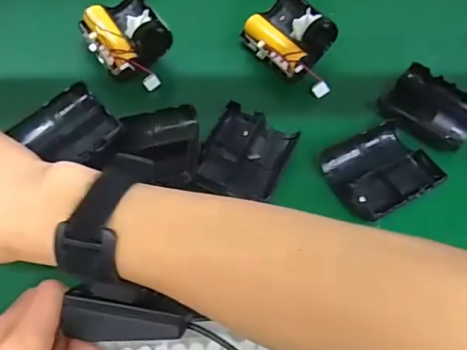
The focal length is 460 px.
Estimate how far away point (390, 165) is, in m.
0.360
